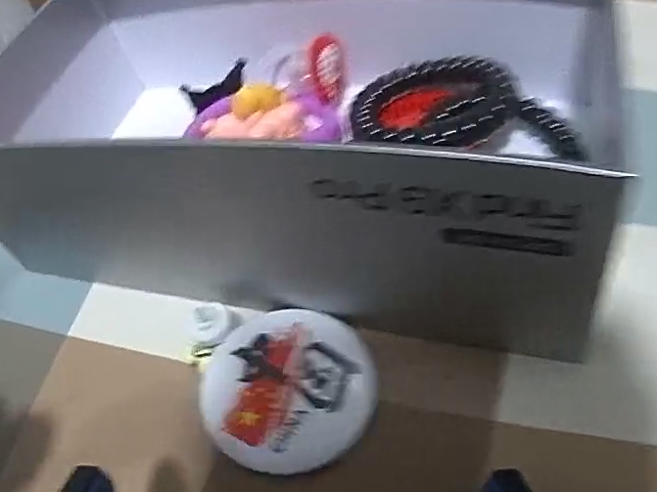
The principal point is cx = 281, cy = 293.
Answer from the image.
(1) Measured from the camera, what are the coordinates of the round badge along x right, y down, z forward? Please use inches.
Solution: -0.1, 0.7, 5.5
